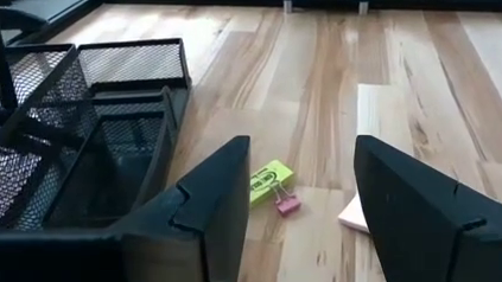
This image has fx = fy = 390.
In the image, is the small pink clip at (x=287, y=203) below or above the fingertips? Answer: Below
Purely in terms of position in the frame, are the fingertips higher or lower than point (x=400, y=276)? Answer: Higher
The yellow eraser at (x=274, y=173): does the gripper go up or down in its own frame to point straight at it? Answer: Down
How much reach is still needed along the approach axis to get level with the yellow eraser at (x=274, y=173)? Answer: Roughly 14.7 cm
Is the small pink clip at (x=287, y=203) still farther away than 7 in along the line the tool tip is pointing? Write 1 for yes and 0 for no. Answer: 0
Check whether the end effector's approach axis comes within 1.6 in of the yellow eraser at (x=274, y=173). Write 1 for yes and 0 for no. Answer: 0
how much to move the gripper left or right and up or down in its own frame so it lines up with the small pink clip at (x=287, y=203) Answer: Left 0.1 cm and down 10.7 cm
